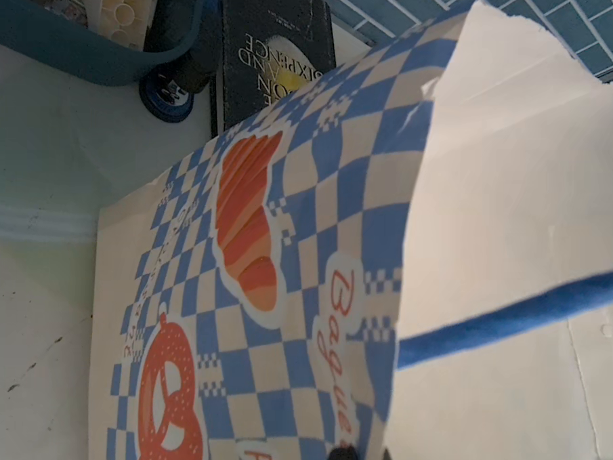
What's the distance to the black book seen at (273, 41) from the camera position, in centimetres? about 43.8cm
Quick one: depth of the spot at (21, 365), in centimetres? about 28.5cm
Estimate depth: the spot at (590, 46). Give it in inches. about 25.3in
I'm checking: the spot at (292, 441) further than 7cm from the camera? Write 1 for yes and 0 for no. 1
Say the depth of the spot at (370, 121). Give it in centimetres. about 9.6cm
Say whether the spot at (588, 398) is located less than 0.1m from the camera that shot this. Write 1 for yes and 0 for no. 0
